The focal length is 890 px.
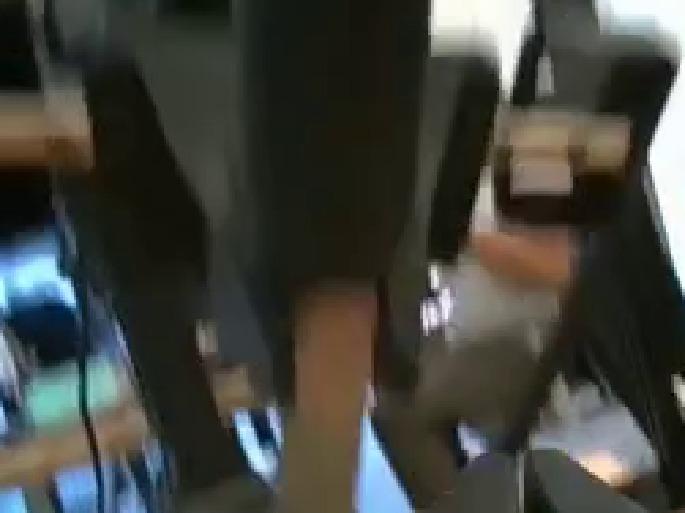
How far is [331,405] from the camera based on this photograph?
156 mm

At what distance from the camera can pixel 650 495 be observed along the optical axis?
0.68 m

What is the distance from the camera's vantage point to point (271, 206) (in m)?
0.14

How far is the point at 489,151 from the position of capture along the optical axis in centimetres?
20.3

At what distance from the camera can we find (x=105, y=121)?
190 mm

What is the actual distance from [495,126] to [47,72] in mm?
97

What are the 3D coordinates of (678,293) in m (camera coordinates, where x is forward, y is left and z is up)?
(0.665, -0.262, -0.028)

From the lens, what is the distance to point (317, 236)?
143mm

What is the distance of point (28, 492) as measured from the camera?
69.76 inches

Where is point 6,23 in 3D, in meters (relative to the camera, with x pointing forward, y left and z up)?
(0.188, 0.066, 0.046)

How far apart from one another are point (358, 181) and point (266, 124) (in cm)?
1.6

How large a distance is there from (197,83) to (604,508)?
12.7 centimetres

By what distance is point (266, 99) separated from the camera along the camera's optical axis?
0.434ft

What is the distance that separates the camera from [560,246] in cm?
24.9

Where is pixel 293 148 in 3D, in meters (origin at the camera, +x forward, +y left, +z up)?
(0.135, 0.007, 0.016)
